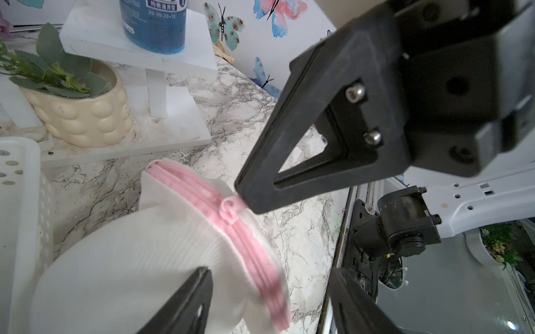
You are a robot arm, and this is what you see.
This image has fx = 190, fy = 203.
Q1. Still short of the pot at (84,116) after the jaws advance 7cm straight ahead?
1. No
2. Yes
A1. 2

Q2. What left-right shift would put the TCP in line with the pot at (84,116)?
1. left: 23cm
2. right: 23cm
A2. 1

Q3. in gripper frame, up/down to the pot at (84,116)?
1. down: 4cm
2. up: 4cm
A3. 2

